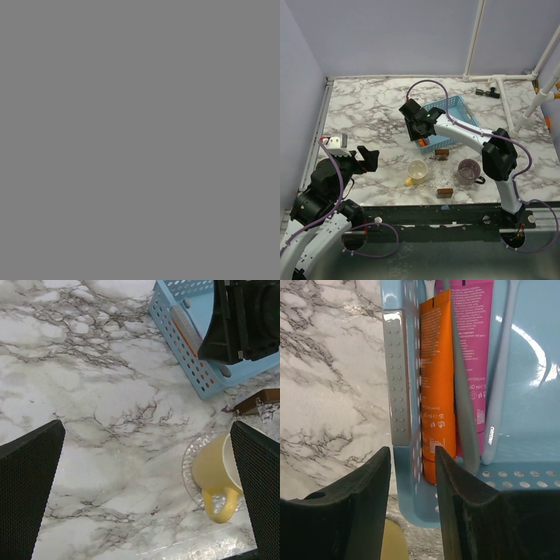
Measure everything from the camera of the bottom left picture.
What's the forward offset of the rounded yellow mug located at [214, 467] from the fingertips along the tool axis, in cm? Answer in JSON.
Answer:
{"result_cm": 6.1}
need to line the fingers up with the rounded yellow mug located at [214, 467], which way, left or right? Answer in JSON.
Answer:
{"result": "right"}
